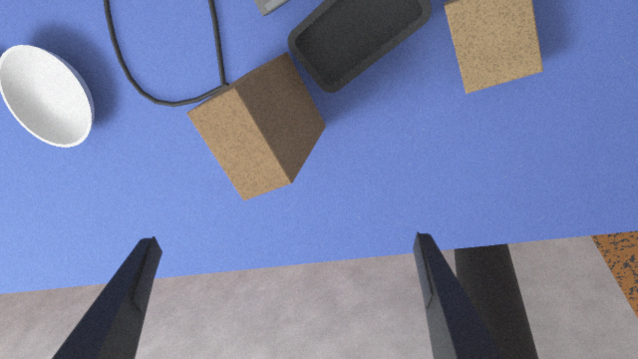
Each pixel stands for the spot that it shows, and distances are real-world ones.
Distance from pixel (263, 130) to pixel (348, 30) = 11.3 centimeters
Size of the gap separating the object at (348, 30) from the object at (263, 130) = 0.9 centimeters
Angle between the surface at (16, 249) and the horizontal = 0°
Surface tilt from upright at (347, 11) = 90°
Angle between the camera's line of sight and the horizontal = 58°
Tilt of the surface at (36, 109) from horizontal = 43°
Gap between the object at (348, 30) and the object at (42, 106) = 20.2 centimeters
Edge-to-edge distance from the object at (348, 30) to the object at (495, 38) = 0.9 centimeters
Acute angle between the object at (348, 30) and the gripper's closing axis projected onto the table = 40°
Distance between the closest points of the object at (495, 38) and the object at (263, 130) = 11.8 centimeters
